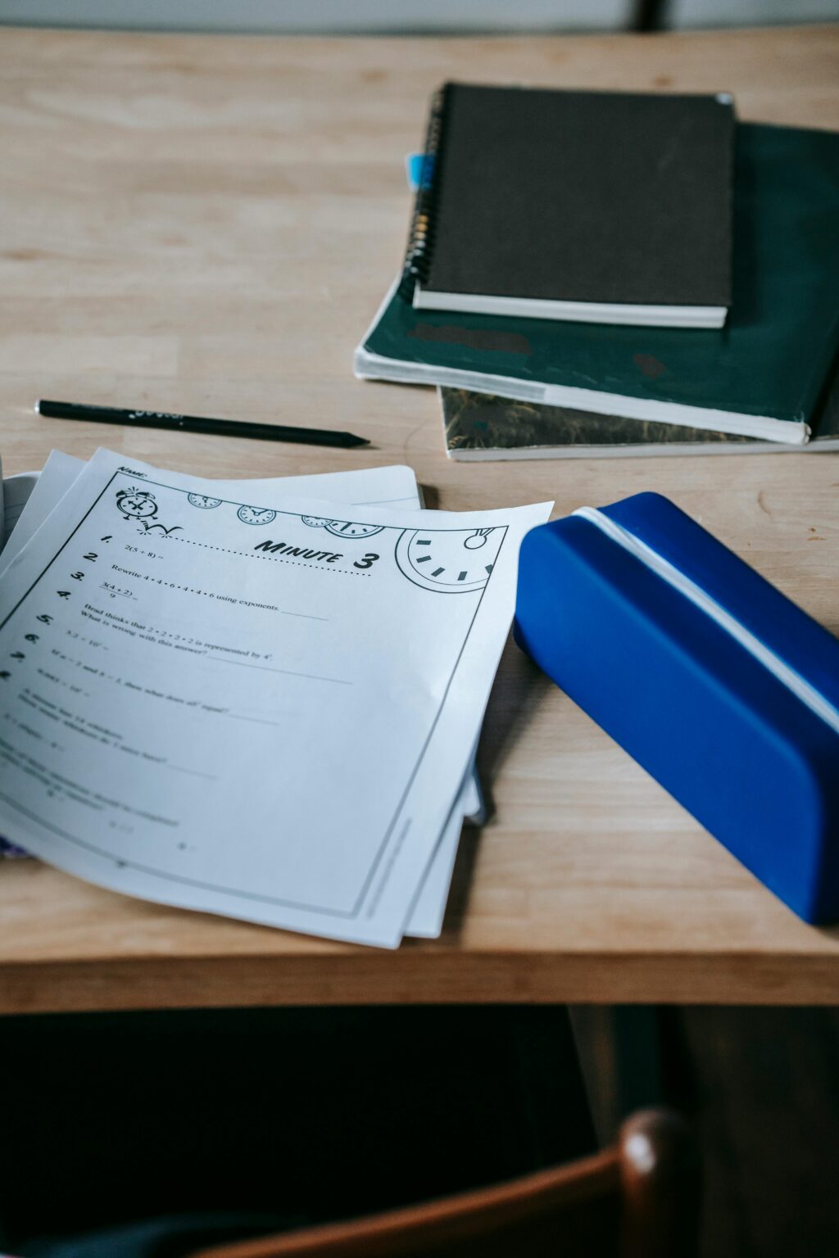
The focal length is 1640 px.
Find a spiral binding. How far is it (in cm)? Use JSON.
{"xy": [425, 203], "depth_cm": 93.6}
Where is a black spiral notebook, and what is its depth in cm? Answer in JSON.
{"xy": [576, 206], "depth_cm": 94.4}
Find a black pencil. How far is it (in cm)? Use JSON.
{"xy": [197, 424], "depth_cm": 85.5}
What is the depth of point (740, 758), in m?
0.663
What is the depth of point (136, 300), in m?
0.935
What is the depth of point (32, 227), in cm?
98.0
